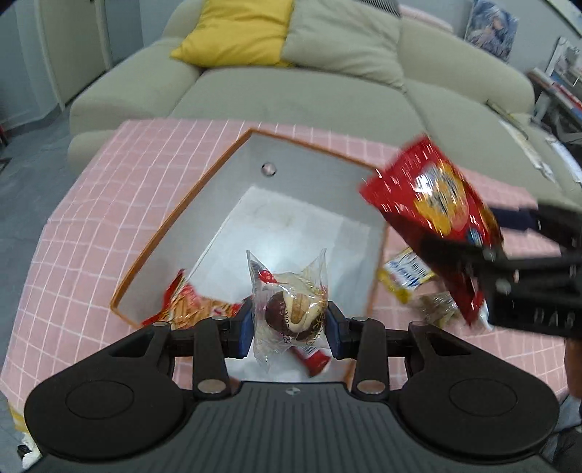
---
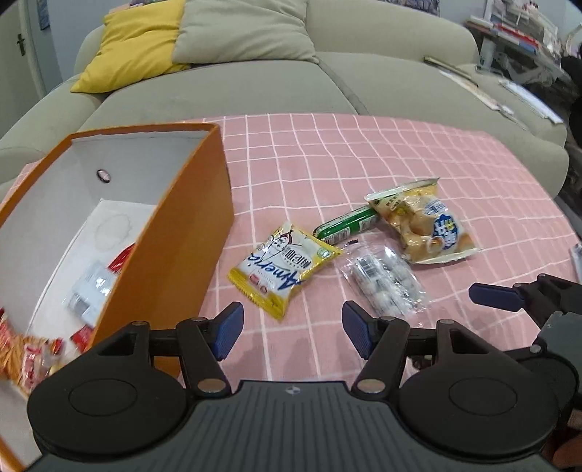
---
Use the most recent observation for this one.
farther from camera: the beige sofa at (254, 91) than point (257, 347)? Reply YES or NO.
YES
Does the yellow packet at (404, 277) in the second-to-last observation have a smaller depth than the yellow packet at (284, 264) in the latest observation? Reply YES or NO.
NO
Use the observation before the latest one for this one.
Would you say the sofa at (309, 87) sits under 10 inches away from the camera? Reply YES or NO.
NO
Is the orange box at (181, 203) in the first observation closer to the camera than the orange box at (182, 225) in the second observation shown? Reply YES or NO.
NO
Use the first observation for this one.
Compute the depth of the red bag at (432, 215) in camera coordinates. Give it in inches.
6.0 inches
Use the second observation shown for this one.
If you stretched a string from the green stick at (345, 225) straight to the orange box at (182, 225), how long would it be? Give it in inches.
6.4 inches
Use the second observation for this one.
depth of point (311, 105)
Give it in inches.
19.8 inches
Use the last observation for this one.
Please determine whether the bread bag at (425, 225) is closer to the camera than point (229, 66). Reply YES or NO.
YES
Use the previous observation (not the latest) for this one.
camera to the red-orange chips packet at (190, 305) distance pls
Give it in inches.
10.5 inches
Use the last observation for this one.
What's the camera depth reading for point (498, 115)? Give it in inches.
24.0 inches
